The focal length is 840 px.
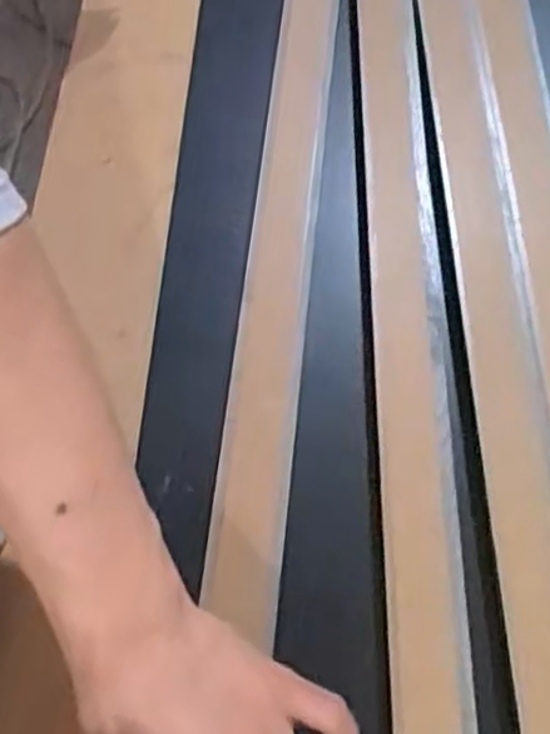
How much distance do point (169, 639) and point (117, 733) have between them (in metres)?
0.040

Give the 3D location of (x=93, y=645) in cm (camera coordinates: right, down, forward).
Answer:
(-7.4, 11.3, 35.8)

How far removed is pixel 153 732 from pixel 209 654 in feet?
0.124

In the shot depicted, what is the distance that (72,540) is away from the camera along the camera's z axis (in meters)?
0.349

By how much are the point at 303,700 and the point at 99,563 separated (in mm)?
119

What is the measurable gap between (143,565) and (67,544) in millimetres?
35

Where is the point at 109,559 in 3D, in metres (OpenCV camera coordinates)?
(-0.068, 0.078, 0.356)

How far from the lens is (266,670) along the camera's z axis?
39.2 centimetres

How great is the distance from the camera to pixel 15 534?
34.6 cm

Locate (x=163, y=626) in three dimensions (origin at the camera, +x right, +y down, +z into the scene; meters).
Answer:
(-0.047, 0.109, 0.368)

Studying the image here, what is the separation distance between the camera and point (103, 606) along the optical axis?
355 mm

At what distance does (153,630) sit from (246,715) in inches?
2.18

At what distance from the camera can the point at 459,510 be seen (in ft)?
1.563

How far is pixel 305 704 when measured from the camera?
1.302 feet

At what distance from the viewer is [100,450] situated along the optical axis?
0.361 m

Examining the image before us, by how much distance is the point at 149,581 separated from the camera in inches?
14.43

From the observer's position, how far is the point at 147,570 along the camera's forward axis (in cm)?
36.6
